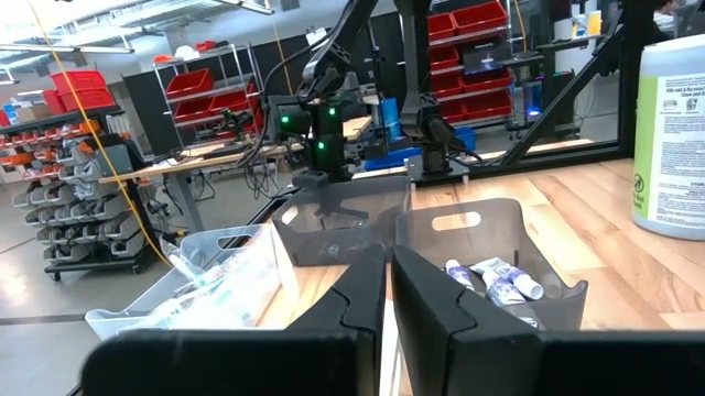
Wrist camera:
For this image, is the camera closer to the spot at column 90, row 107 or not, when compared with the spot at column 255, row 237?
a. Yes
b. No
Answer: b.
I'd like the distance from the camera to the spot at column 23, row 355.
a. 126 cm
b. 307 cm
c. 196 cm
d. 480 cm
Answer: c.
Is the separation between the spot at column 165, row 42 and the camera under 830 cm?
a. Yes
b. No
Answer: a.
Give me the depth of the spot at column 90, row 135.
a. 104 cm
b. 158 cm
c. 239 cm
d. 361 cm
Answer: c.
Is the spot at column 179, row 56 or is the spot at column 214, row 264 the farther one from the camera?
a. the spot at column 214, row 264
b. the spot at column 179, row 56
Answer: b.
